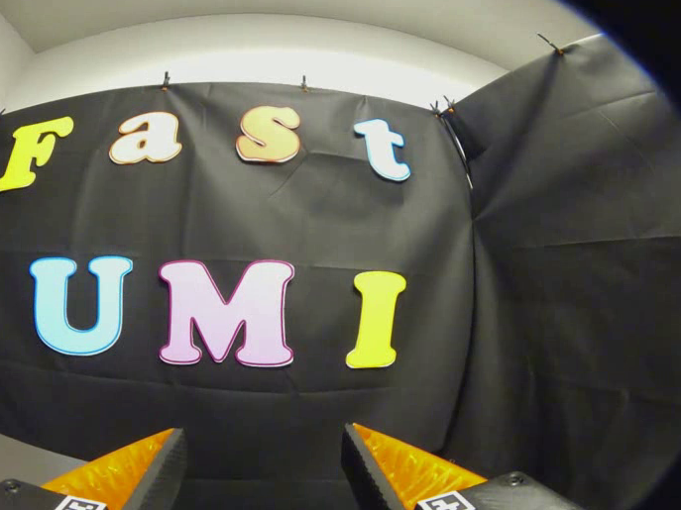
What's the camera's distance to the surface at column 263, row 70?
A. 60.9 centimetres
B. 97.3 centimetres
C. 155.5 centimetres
B. 97.3 centimetres

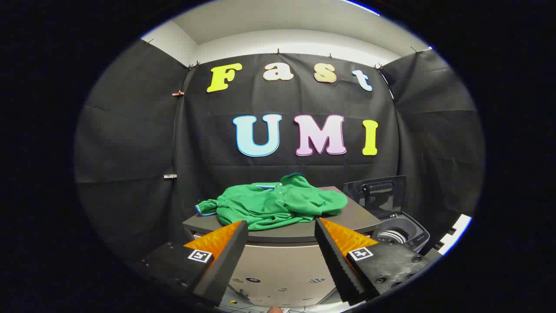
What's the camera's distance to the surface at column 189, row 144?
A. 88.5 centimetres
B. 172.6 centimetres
A. 88.5 centimetres

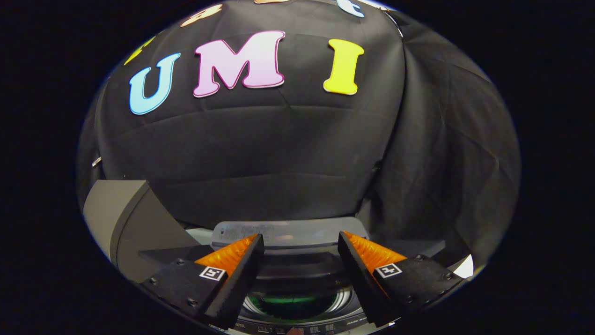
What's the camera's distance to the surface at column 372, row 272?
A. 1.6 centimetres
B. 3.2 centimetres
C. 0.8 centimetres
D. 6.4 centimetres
D. 6.4 centimetres

